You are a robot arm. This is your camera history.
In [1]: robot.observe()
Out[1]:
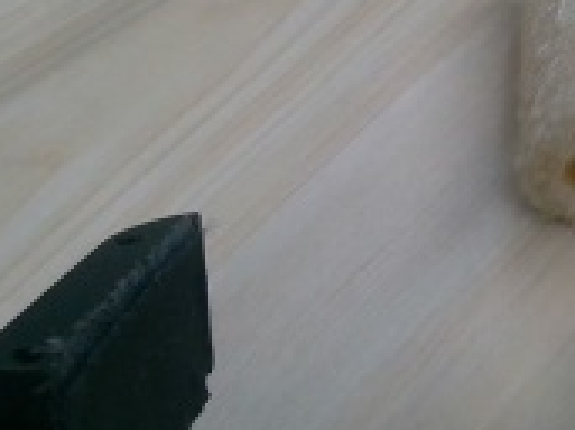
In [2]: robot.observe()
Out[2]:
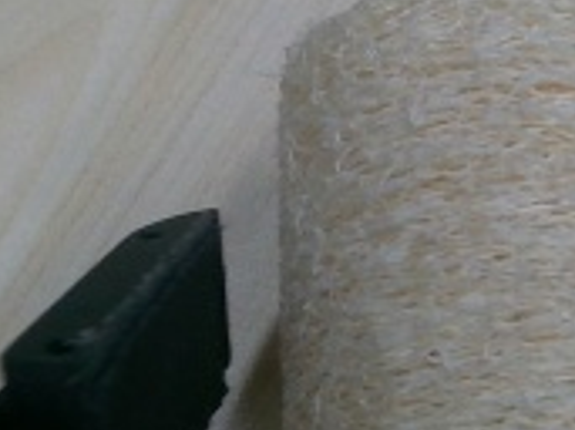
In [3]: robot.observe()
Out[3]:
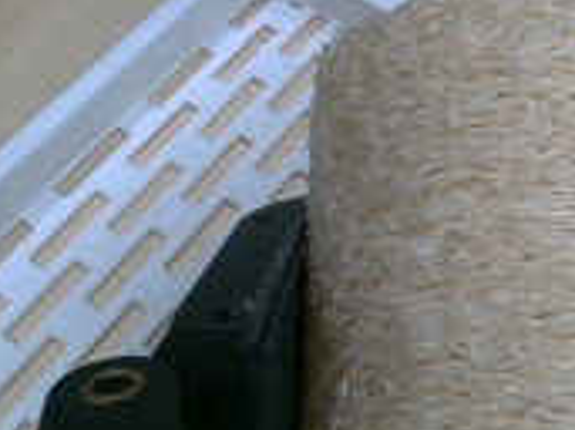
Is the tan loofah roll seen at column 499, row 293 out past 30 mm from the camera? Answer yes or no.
yes

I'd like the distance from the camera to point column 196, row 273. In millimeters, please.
175 mm

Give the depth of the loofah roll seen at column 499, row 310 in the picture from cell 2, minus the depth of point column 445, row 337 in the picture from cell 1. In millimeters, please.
-84 mm

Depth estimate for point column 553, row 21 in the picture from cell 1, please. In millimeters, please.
144 mm

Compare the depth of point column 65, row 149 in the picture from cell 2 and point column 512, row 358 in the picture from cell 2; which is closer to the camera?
point column 512, row 358 in the picture from cell 2

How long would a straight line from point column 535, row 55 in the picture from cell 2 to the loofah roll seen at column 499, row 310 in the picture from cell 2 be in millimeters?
27 mm

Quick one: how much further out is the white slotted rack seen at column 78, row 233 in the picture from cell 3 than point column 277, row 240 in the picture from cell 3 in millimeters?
100 mm

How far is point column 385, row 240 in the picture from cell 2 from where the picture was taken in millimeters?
70 mm

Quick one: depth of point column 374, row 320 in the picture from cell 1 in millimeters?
152 mm

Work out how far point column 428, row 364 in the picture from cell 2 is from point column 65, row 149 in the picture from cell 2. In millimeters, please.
90 mm

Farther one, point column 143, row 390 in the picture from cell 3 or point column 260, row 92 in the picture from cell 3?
point column 260, row 92 in the picture from cell 3

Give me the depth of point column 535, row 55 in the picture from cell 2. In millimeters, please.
71 mm

